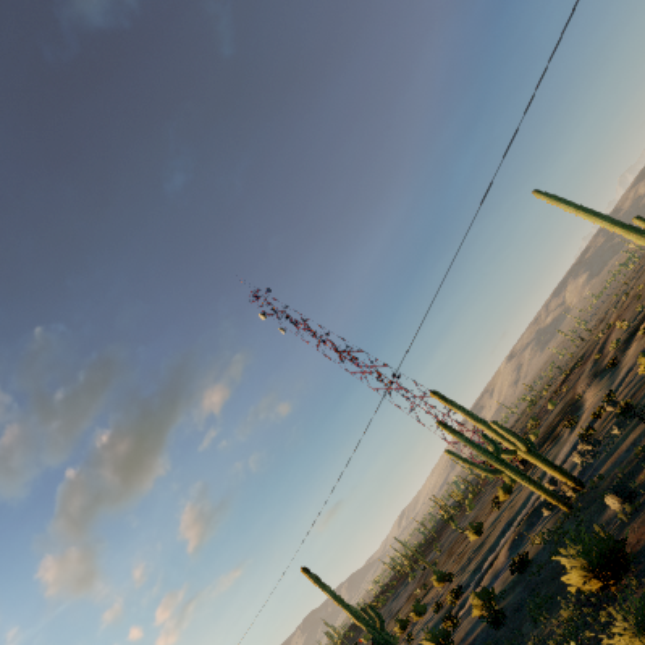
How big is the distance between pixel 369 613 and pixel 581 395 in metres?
59.2

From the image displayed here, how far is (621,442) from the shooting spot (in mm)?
30775

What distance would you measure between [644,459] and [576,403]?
198ft

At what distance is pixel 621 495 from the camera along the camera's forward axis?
21.7 metres

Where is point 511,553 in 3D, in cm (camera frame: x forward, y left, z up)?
(3592, -1270, -1615)

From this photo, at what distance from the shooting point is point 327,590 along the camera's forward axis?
99.4 ft

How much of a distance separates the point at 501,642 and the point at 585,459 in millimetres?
16999

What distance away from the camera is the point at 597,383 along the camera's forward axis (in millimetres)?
72808

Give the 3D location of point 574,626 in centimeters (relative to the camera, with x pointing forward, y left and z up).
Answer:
(1670, -791, -982)

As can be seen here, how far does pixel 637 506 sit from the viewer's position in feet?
66.3

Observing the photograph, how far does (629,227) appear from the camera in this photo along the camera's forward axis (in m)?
24.9

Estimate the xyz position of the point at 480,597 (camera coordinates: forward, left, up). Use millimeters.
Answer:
(28470, -8557, -15389)

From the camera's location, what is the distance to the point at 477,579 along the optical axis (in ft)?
136

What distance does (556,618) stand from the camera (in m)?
19.1

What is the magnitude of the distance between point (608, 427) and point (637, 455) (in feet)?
42.2

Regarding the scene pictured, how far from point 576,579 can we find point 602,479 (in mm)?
13061

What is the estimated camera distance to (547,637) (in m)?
18.6
